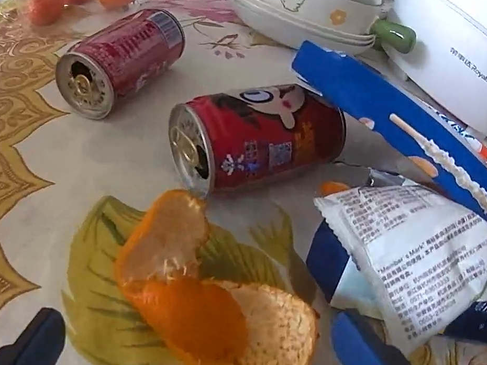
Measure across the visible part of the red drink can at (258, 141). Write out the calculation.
True span ≈ 4.7 cm
Opposite edges: (248, 88), (267, 182)
Apparent span = sqrt((267 - 248)^2 + (182 - 88)^2) = 96 px
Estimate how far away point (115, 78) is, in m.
0.166
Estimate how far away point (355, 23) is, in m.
0.238
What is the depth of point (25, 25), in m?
0.266
